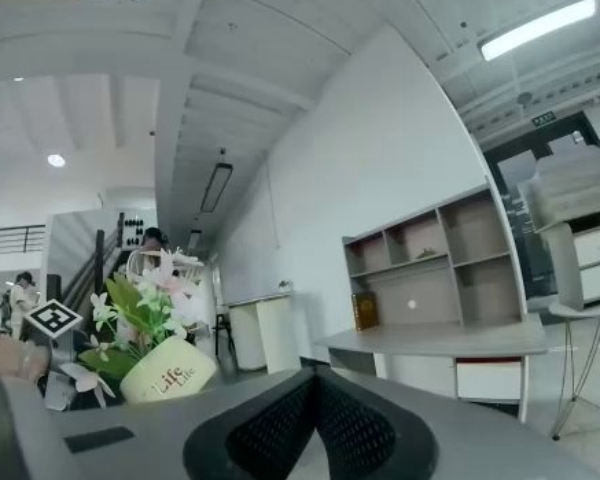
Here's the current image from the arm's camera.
**Question:** Could you check if pixel x=302, y=266 is closer to the camera than 3000 millimetres?
**Answer:** Yep

**Question:** How far into the scene is pixel x=363, y=445, counting from the camera (millimeters)?
**Answer:** 55

**Question:** Please report the distance between the lens and pixel x=332, y=436. Report lengths in millimeters.
**Answer:** 73

**Question:** Tell me the distance from the viewpoint to pixel x=298, y=253. Report lengths in millimeters.
**Answer:** 1719

**Question:** Find the distance between pixel x=313, y=273 and the camera. Report lengths in millimeters.
**Answer:** 1556

**Question:** Depth reading at pixel x=339, y=440 (millimeters)?
**Answer:** 67

**Question:** Estimate depth: pixel x=342, y=427. Report lengths in millimeters.
**Answer:** 68

**Question:** Give the 3D distance separating pixel x=313, y=273 and pixel x=363, y=445. Report lengths in millimeters.
**Answer:** 1514

